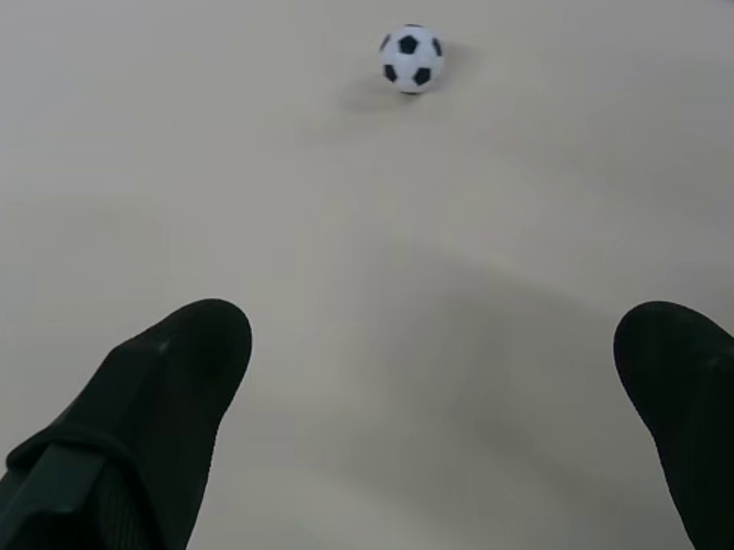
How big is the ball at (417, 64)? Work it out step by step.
Physical span ≈ 2.4 cm
Edges: (387, 34), (434, 81)
Apparent span = √((434 - 387)² + (81 - 34)²) = 66 px
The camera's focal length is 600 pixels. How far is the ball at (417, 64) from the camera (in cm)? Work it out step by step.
Distance from the camera = focal length × physical span / apparent span = 600 × 2.4 / 66 = 21.8 cm
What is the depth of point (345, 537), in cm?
11.6
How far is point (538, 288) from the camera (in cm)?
14.8
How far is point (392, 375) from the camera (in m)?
0.140
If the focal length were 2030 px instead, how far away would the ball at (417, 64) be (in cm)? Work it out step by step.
Distance from the camera = focal length × physical span / apparent span = 2030 × 2.4 / 66 = 73.8 cm
